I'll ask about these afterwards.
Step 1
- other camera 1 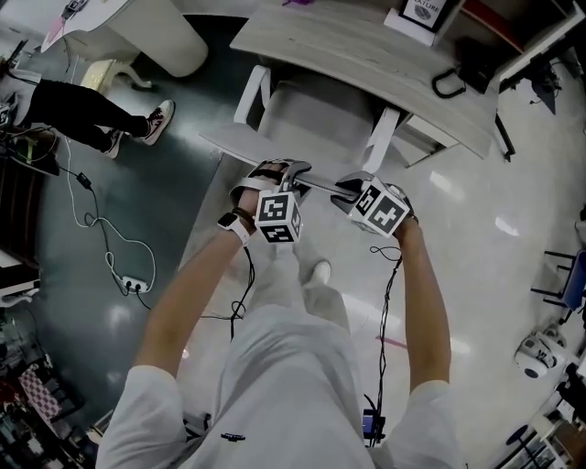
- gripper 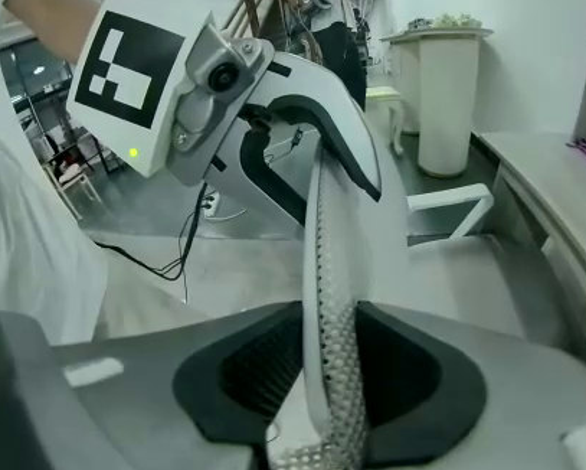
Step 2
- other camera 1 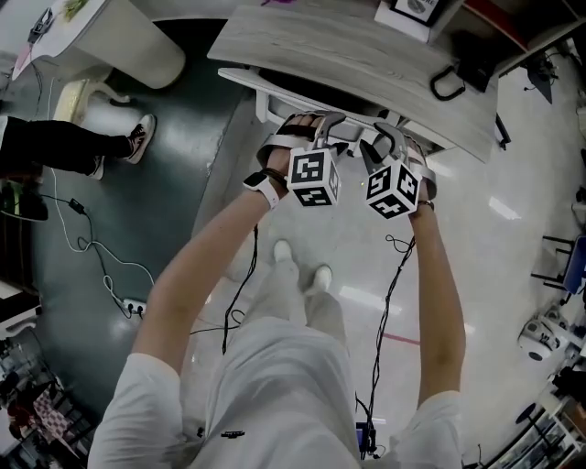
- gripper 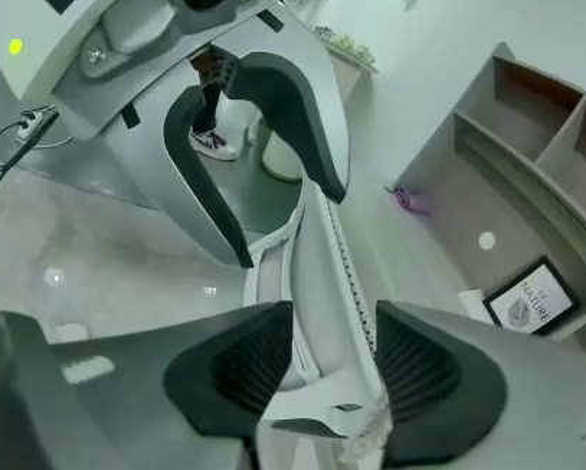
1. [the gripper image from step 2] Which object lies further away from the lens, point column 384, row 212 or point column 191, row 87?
Point column 384, row 212.
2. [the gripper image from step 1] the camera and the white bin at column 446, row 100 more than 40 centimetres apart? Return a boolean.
True
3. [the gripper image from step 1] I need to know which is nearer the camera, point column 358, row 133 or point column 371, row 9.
Going with point column 358, row 133.
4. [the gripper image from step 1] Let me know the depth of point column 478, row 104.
The depth is 91.0 centimetres.
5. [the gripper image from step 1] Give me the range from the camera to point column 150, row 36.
Somewhere near 7.5 centimetres.
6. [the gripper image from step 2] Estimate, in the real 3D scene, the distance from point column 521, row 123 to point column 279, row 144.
About 108.2 centimetres, straight-line.
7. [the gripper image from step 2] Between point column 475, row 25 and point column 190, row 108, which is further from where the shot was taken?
Point column 475, row 25 is the farther one.
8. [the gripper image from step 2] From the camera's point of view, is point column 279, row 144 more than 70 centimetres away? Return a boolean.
True
